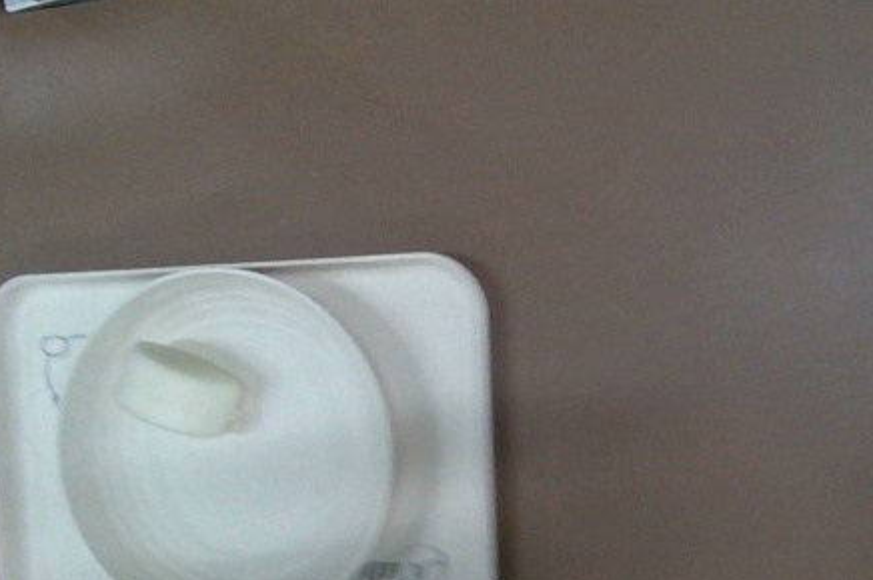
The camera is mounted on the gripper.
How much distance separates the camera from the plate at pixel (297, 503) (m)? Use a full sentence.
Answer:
The z-distance from the camera to the plate at pixel (297, 503) is 0.432 m.
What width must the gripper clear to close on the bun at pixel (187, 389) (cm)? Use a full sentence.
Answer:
In reality, the bun at pixel (187, 389) is 4.1 cm wide.
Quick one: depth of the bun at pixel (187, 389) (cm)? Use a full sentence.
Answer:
From the viewpoint of this photo, the bun at pixel (187, 389) is 40.3 cm away.
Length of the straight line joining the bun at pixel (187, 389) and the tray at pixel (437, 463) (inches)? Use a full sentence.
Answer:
The vector from the bun at pixel (187, 389) to the tray at pixel (437, 463) has a length of 5.3 in.
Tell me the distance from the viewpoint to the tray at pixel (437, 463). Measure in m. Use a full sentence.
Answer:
The z-distance from the camera to the tray at pixel (437, 463) is 0.416 m.
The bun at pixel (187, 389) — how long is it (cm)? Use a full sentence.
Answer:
Taking its longest dimension, the bun at pixel (187, 389) measures about 6.1 cm.
